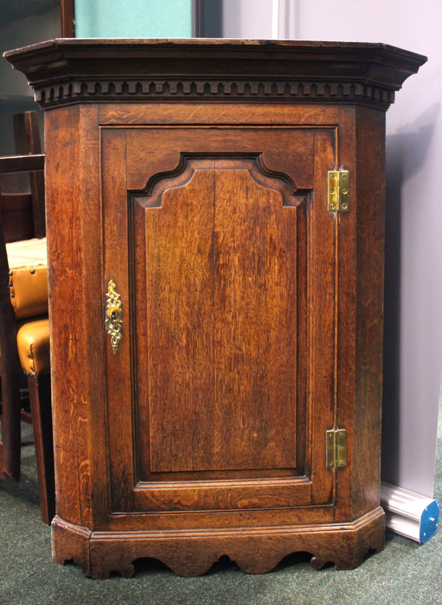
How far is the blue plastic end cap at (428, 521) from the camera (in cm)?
166.7
